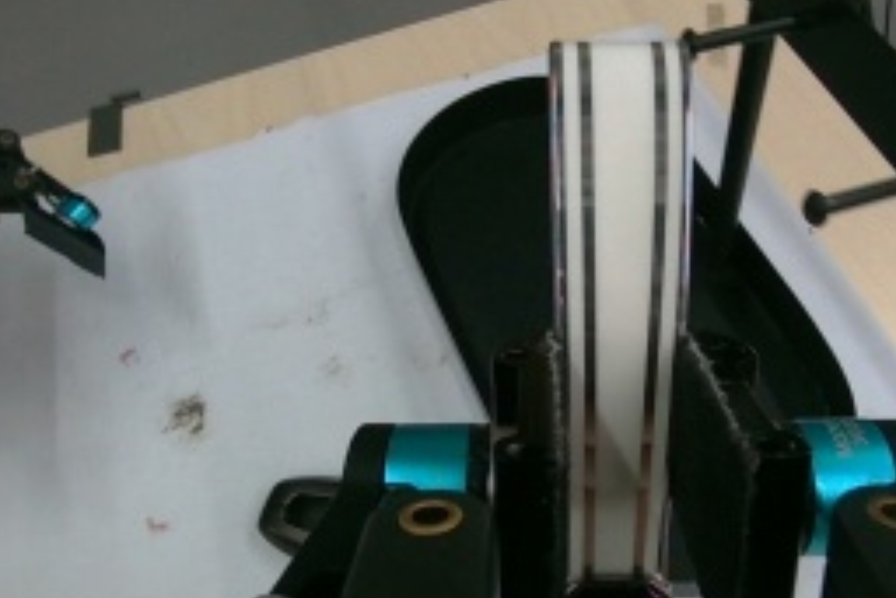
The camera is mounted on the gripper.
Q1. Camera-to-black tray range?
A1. 43.2 cm

